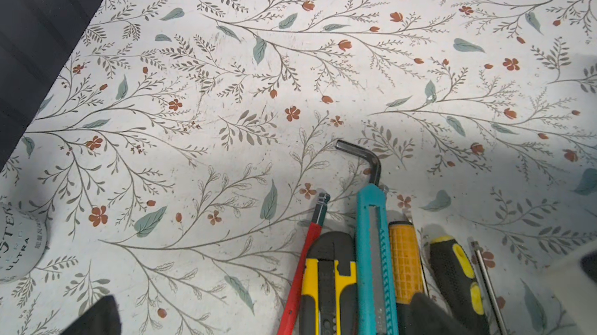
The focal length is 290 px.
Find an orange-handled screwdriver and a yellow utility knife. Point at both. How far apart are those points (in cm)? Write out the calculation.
Orange-handled screwdriver: pixel (406, 262), depth ≈ 22.1 cm
Yellow utility knife: pixel (327, 312), depth ≈ 20.7 cm
Gap across the image ≈ 6.9 cm
Depth gap = 22.1 - 20.7 = 1.4 cm
Straight-line distance = √(gap across the image² + depth gap²) = √(6.9² + 1.4²) = 7.0 cm
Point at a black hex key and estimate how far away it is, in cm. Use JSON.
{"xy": [363, 154], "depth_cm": 27.4}
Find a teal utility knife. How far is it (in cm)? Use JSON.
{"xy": [373, 267], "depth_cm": 22.4}
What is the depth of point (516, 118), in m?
0.281
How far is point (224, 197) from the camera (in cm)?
27.2
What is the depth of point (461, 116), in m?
0.287
